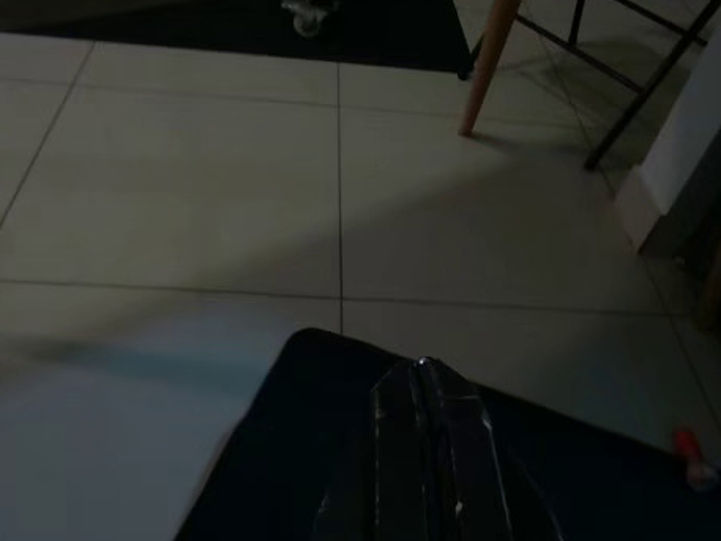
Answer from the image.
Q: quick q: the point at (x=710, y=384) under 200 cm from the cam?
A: Yep.
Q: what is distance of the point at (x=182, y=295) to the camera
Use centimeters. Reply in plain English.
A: The depth of the point at (x=182, y=295) is 99.7 cm.
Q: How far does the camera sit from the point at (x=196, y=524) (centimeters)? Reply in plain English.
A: The point at (x=196, y=524) sits 74.8 cm from the camera.
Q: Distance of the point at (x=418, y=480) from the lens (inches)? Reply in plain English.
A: The distance from the camera to the point at (x=418, y=480) is 3.1 in.
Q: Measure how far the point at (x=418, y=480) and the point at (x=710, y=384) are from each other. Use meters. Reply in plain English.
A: The distance separating the point at (x=418, y=480) and the point at (x=710, y=384) is roughly 1.103 m.
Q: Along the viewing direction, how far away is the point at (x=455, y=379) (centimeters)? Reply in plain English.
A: The depth of the point at (x=455, y=379) is 9.3 cm.
